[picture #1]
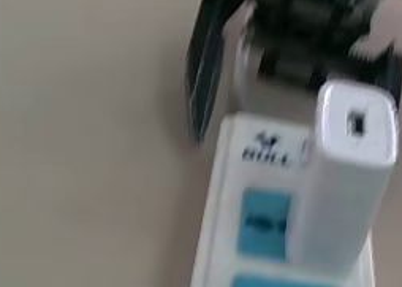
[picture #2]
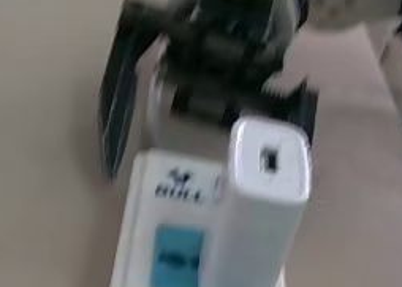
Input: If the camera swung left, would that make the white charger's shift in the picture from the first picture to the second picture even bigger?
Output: No.
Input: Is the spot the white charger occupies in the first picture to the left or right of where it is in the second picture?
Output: Right.
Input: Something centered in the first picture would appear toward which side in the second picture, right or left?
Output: Left.
